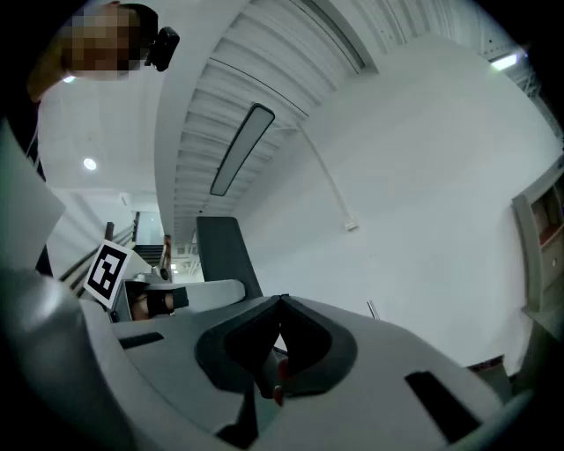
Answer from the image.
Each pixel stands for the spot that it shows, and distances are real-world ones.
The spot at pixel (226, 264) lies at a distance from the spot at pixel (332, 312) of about 14.5 centimeters.
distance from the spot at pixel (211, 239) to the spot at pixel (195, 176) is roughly 191.7 centimeters
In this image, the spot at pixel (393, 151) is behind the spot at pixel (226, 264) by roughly 50.5 centimeters.
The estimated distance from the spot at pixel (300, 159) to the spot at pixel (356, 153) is 58.2 centimeters.
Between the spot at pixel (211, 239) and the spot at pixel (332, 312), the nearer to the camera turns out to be the spot at pixel (332, 312).
